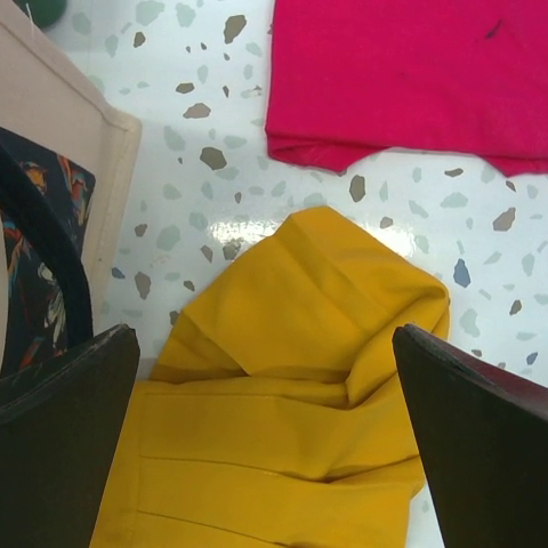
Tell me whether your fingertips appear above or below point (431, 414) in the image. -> Above.
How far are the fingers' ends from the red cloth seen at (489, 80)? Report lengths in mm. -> 292
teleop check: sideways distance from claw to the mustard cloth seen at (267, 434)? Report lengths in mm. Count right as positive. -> +1
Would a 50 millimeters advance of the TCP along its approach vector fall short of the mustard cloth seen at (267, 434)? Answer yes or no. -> No.
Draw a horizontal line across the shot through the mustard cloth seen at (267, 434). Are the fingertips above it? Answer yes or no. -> Yes.
